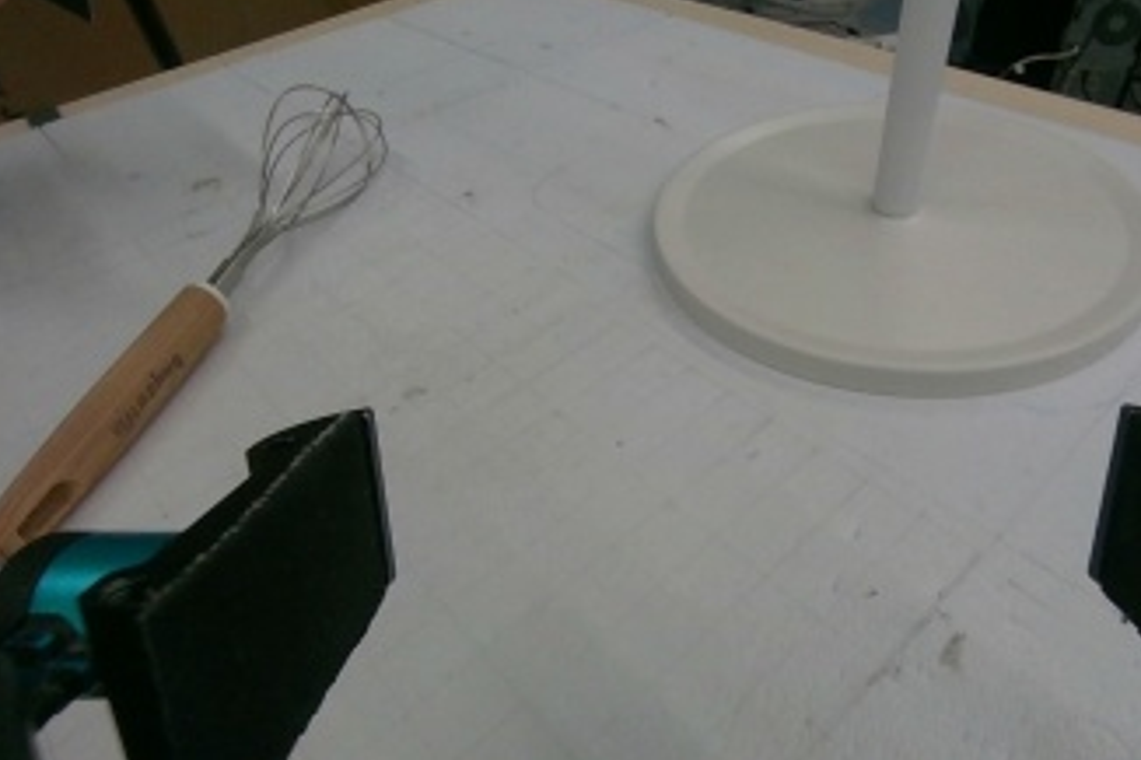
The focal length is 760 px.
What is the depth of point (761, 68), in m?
0.470
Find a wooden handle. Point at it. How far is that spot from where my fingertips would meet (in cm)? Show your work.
Where the fingertips would meet: at (716, 464), depth ≈ 11.2 cm
Wooden handle: at (103, 425), depth ≈ 25.6 cm
Ahead = object depth - fingertip depth = 25.6 - 11.2 = 14.4 cm
Right of the fingertips ≈ -19.7 cm
Down from the fingertips ≈ -0.2 cm
Total distance = √(ahead² + right² + down²) = √(14.4² + (-19.7)² + (-0.2)²) = 24.4 cm
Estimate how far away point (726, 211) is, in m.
0.329
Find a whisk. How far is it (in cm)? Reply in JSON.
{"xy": [327, 152], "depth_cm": 43.3}
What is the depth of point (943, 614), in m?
0.197
